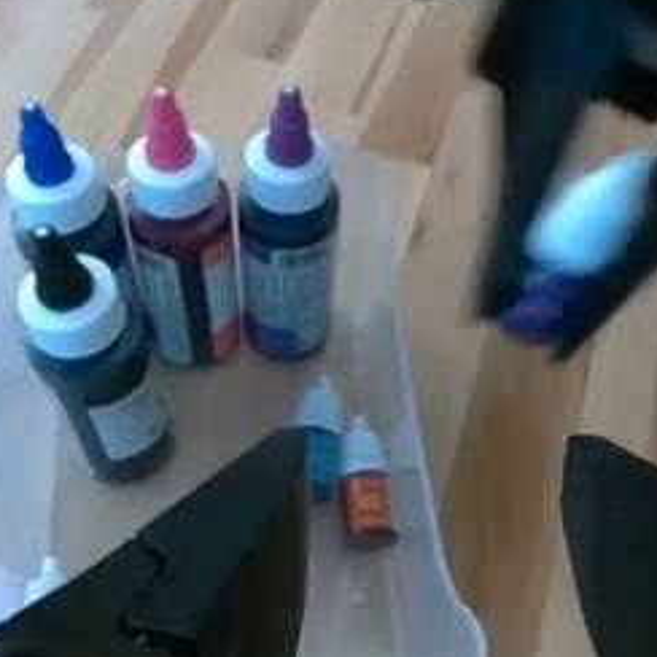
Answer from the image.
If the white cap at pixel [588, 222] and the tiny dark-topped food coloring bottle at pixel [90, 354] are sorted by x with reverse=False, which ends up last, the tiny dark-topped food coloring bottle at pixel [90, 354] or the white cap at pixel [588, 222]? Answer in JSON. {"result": "the white cap"}
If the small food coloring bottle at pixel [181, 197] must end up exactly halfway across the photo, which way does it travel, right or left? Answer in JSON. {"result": "right"}
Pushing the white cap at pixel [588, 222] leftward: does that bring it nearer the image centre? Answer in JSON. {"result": "yes"}
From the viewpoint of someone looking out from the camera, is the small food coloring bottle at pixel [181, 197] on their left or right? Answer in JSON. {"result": "left"}
